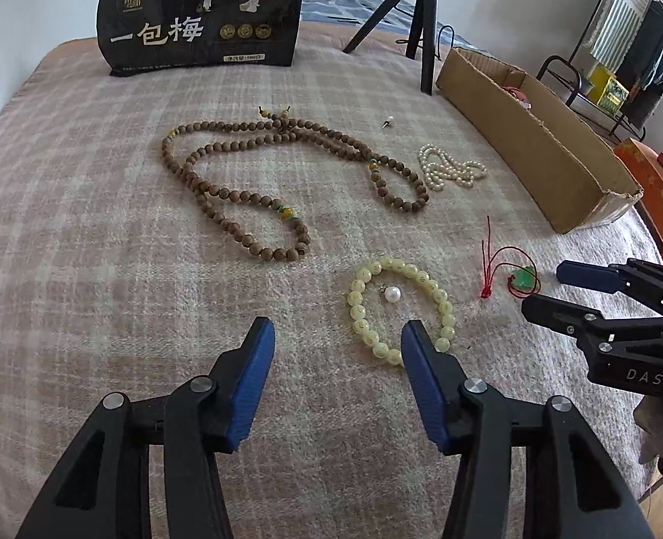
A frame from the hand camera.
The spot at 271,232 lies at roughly 17 centimetres from the camera.
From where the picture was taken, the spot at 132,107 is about 21 centimetres away.
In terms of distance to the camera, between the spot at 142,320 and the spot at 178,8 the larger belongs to the spot at 178,8.
